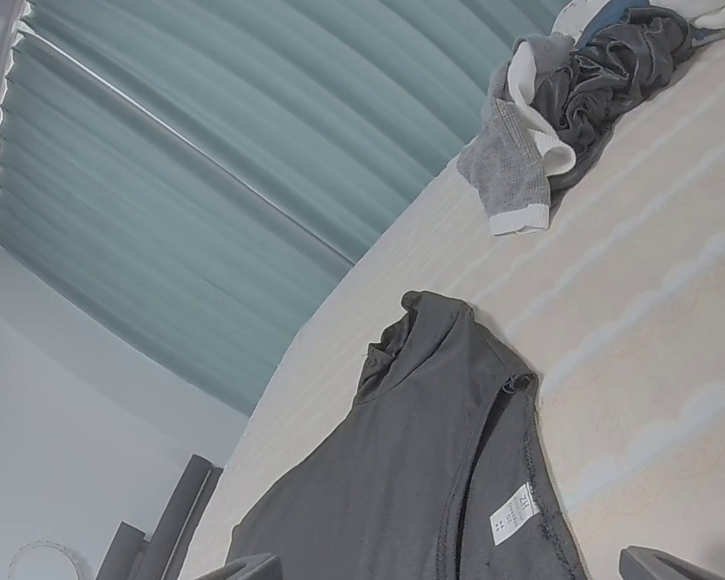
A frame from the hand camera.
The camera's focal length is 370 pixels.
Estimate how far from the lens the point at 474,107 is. approximately 146.6 centimetres
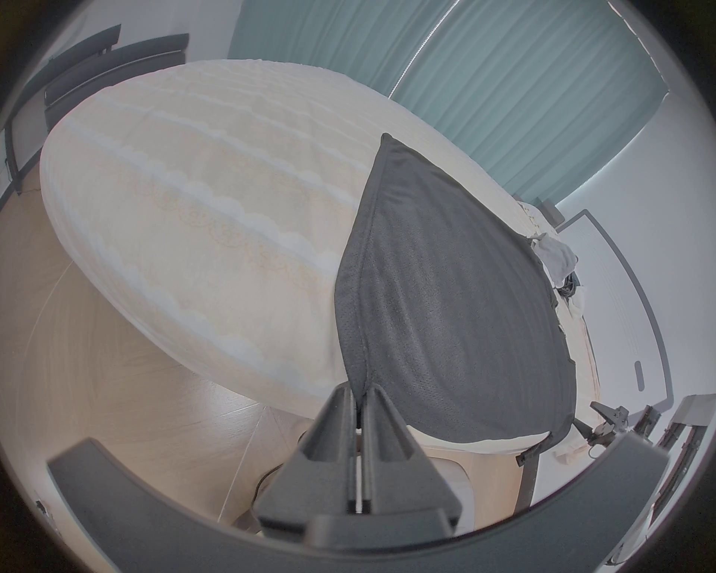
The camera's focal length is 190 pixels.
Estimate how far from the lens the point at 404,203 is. approximately 21.1 centimetres
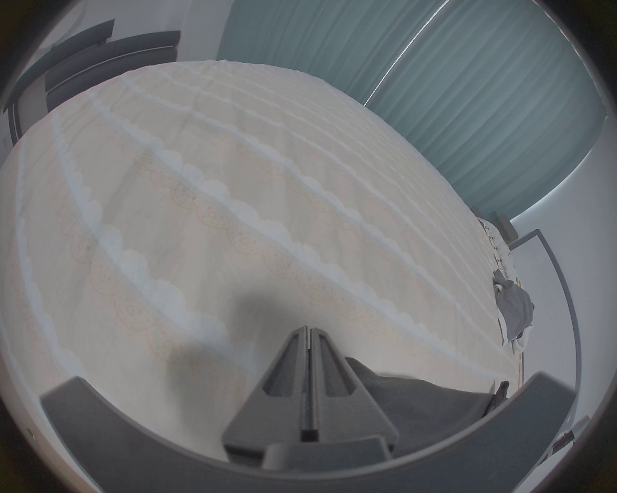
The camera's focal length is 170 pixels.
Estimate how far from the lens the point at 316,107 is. approximately 33.7 centimetres
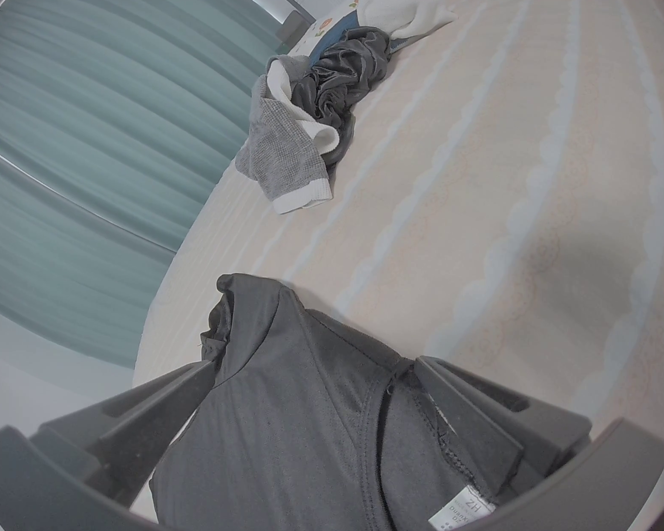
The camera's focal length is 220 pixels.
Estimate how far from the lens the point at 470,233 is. approximately 12.5 centimetres
